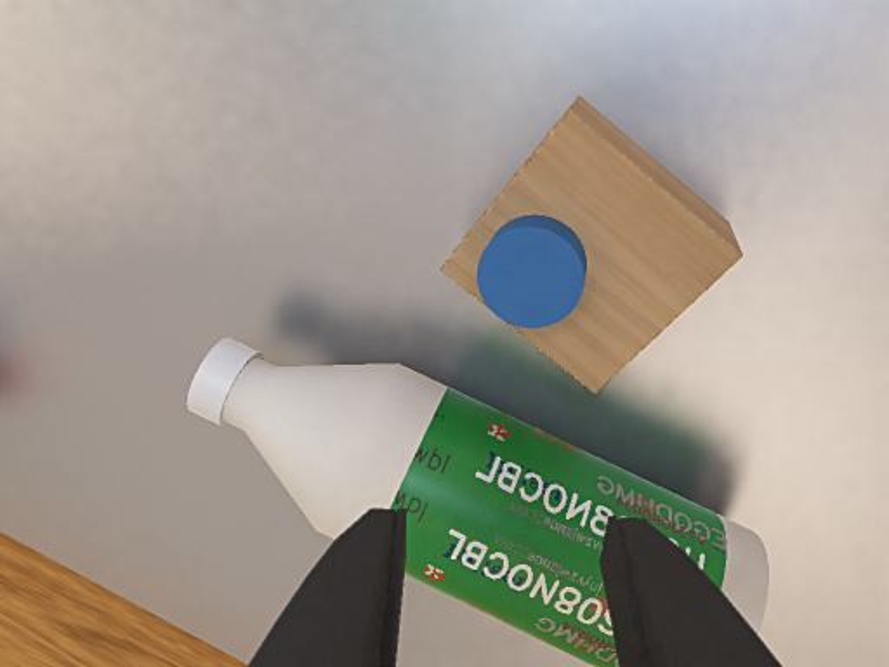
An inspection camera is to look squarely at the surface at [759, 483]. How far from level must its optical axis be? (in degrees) 90 degrees
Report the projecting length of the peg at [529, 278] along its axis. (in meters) 0.013m
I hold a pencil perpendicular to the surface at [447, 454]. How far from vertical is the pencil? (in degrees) 56 degrees
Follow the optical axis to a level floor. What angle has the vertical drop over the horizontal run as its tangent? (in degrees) 62 degrees
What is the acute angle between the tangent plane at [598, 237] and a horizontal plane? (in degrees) 0 degrees
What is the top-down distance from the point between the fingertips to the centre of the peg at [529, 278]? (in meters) 0.015m
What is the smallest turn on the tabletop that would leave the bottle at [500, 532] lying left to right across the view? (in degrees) 21 degrees
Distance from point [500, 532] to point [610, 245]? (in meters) 0.095m
